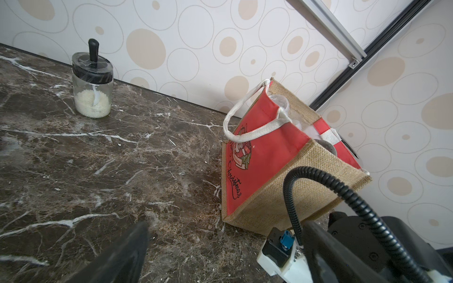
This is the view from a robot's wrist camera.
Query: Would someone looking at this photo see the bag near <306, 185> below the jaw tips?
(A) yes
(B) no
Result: (B)
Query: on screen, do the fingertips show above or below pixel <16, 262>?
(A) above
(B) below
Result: (A)
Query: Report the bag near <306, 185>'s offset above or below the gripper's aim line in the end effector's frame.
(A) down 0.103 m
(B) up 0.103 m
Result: (A)
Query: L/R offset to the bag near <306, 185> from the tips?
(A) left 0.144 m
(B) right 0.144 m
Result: (B)
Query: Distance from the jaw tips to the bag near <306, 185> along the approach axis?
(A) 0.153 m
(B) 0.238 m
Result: (A)
